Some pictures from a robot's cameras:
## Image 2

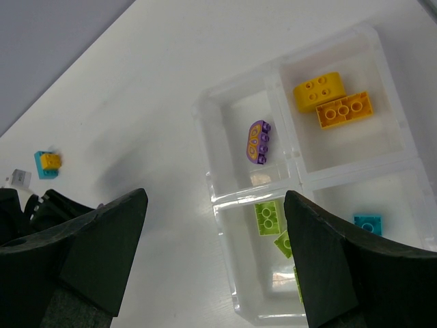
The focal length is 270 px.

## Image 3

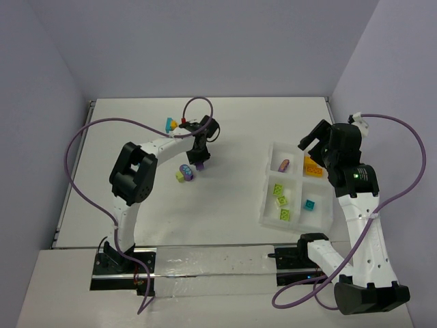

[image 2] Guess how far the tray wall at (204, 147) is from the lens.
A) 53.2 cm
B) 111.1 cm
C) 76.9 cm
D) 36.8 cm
D

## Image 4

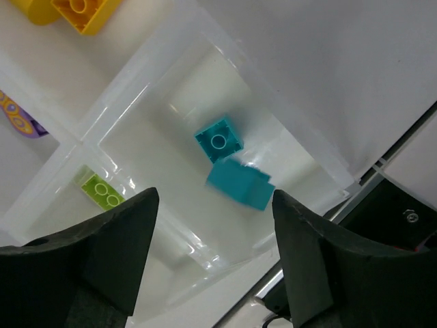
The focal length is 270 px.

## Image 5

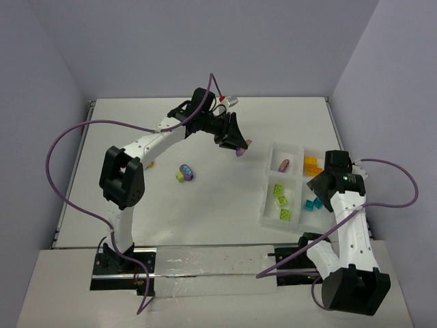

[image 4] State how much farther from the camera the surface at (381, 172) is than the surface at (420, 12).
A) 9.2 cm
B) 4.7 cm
B

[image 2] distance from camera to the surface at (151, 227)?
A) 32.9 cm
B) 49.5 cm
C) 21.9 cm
B

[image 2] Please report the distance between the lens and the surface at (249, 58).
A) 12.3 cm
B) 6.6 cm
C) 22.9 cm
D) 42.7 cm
D

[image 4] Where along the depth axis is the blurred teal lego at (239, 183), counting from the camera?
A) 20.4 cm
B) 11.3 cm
A

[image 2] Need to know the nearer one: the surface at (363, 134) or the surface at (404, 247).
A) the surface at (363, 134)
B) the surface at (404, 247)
B

